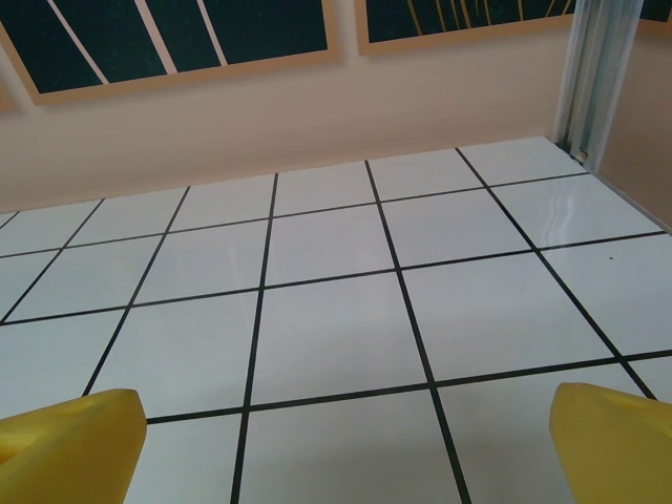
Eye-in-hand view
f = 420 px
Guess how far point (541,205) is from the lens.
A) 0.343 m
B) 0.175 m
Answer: A
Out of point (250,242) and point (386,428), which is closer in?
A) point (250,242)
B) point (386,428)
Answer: B
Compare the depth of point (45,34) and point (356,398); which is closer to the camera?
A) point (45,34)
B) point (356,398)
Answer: B
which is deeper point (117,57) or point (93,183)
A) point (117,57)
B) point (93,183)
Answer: B
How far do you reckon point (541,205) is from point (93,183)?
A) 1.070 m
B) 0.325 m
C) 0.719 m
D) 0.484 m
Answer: D
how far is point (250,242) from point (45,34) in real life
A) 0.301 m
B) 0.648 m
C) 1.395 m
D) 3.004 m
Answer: A
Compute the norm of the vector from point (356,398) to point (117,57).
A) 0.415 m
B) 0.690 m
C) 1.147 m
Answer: A
